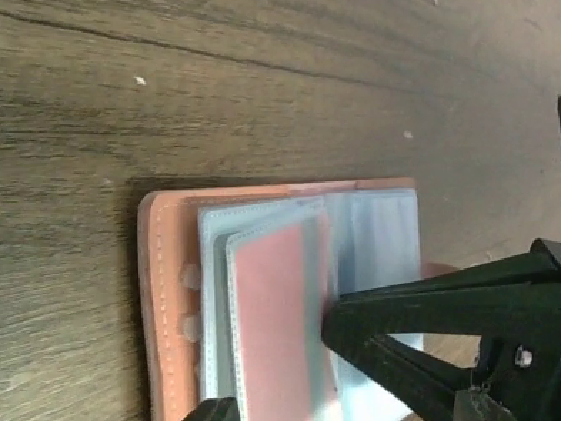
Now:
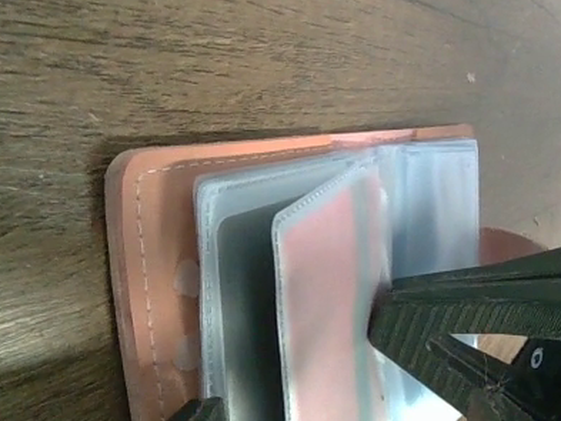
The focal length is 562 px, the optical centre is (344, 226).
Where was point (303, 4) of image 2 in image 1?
[254, 94]
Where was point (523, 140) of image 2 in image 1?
[467, 184]
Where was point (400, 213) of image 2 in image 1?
[345, 243]
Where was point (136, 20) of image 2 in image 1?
[134, 117]
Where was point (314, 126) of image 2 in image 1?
[266, 180]
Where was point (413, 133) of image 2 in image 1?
[356, 183]
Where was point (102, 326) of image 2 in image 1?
[111, 319]
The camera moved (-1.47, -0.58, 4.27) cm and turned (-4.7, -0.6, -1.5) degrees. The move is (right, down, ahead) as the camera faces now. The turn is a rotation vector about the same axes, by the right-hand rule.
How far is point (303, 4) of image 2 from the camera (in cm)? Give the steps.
In image 1: (254, 94)
Lens distortion: small
Corrected for the turn = (254, 94) rotated by (4.7, 0.6, 1.5) degrees = (262, 42)
Shift in x = 262 − 303 = -41 px
Pixels from centre = 262 − 344 = -82 px
Depth = (focal length × move right − pixels from centre × move ahead) ÷ shift = (562 × (-1.47) − (-82) × 4.27) ÷ (-41) = (-826.14 − (-350.14)) ÷ (-41) = -476 ÷ (-41) = 11.6 cm
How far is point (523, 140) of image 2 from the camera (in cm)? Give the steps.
In image 1: (467, 184)
Lens distortion: small
Corrected for the turn = (467, 184) rotated by (4.7, 0.6, 1.5) degrees = (476, 140)
Shift in x = 476 − 523 = -47 px
Pixels from centre = 476 − 344 = 132 px
Depth = (focal length × move right − pixels from centre × move ahead) ÷ shift = (562 × (-1.47) − 132 × 4.27) ÷ (-47) = (-826.14 − 563.64) ÷ (-47) = -1389.78 ÷ (-47) = 29.6 cm
